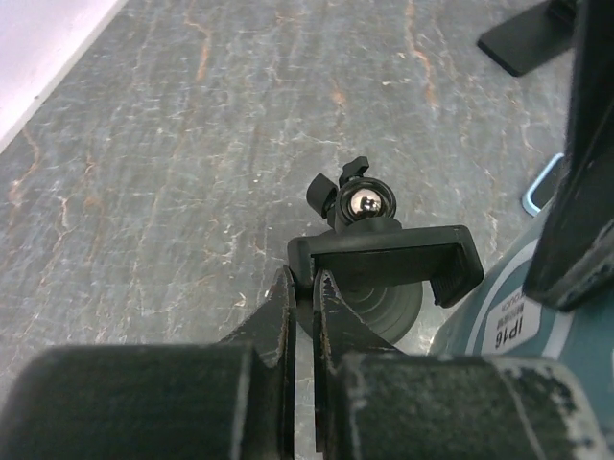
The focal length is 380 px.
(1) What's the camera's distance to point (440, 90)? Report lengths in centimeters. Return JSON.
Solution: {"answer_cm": 41.0}
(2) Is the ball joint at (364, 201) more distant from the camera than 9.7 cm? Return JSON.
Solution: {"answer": true}
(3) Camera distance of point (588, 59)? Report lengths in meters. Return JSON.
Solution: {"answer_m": 0.078}
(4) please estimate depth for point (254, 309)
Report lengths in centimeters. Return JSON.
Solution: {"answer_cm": 32.8}
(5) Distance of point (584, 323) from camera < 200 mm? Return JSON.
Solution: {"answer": true}
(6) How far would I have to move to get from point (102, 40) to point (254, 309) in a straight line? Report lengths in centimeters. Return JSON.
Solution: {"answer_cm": 41.4}
